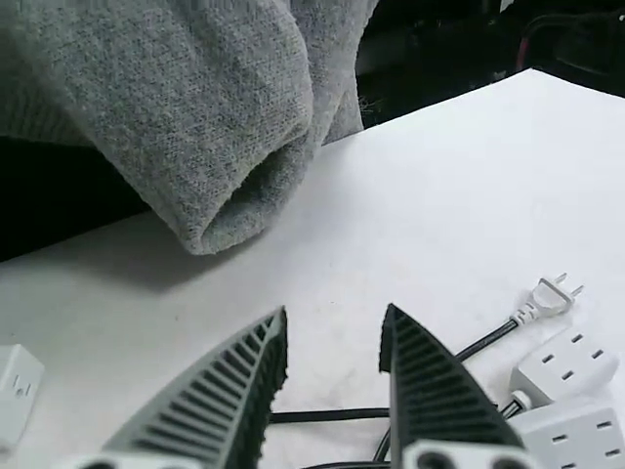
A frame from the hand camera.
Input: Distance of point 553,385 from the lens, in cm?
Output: About 19.8 centimetres
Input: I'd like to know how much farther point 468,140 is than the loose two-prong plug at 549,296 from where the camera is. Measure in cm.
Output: About 13.4 centimetres
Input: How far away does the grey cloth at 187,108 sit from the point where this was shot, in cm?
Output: About 24.4 centimetres
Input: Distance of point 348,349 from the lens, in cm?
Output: About 23.8 centimetres
